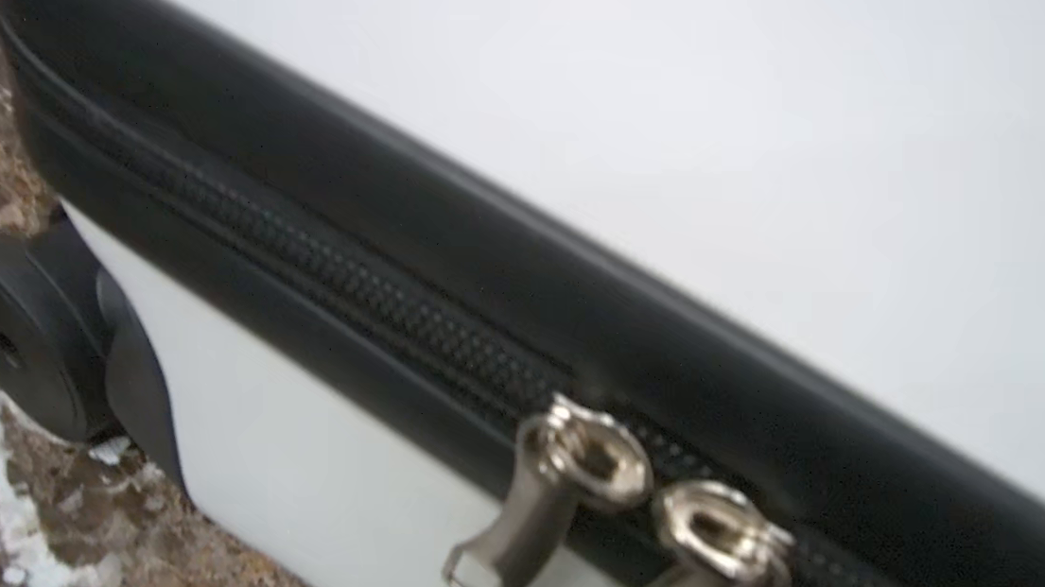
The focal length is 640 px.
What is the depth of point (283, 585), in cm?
17.8
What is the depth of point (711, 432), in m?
0.068
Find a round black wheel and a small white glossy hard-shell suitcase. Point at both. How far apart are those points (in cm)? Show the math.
Round black wheel: at (32, 325), depth ≈ 15.9 cm
Small white glossy hard-shell suitcase: at (744, 247), depth ≈ 6.1 cm
Offset in the image plane ≈ 14.6 cm
Depth offset = 15.9 - 6.1 = 9.8 cm
Distance = sqrt(offset in the image plane^2 + depth offset^2) = sqrt(14.6^2 + 9.8^2) = 17.6 cm
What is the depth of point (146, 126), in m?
0.092
